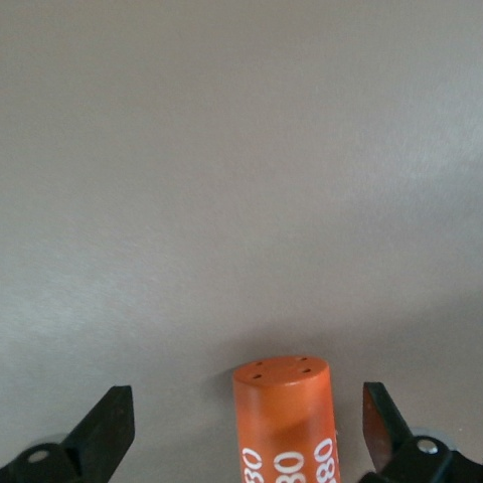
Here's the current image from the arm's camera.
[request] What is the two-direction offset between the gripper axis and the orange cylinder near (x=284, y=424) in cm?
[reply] right 1.4 cm; down 1.1 cm
